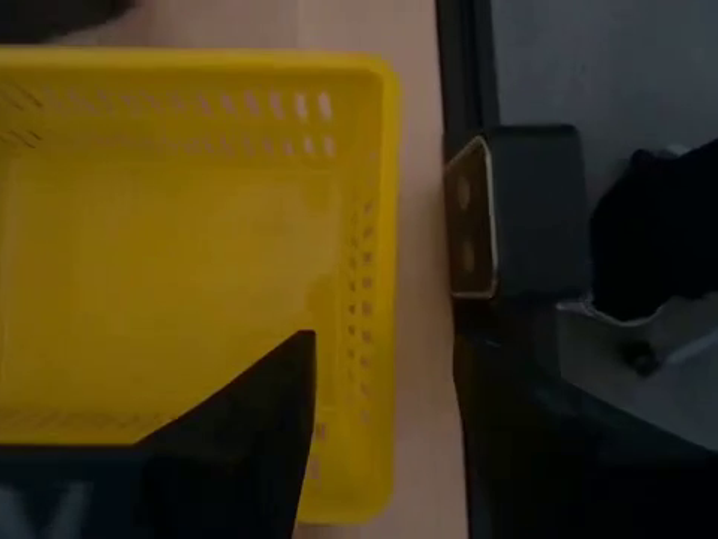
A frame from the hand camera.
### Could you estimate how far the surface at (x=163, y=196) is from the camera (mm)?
around 176 millimeters

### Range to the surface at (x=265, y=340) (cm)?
around 17.0 centimeters

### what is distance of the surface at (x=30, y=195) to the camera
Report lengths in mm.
around 175 millimeters

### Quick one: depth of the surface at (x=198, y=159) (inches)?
around 6.8 inches

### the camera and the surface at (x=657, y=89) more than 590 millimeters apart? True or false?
true

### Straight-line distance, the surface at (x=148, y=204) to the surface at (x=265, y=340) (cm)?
around 6.6 centimeters

